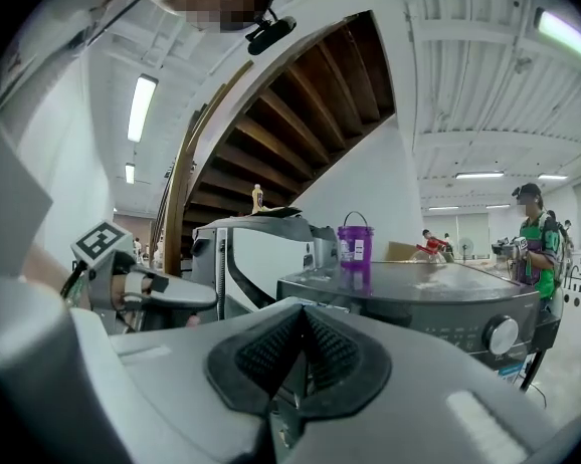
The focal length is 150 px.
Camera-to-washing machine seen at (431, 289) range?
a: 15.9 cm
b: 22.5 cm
b

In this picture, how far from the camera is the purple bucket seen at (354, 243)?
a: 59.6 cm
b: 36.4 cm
a

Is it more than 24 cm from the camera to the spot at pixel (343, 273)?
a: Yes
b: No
a

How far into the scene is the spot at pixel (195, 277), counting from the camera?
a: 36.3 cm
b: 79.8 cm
b

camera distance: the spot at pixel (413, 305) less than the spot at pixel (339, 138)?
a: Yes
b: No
a

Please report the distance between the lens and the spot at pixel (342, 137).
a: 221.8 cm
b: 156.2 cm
b

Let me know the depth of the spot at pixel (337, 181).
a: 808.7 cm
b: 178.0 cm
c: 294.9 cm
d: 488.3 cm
b

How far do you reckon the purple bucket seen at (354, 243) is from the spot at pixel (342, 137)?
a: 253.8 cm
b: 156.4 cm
b

